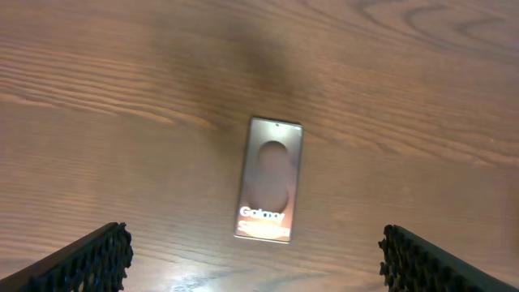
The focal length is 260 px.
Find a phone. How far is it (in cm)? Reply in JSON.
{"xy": [274, 145], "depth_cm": 37.6}
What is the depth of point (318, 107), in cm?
40.4
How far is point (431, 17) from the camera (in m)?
0.471
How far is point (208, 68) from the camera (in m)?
0.391
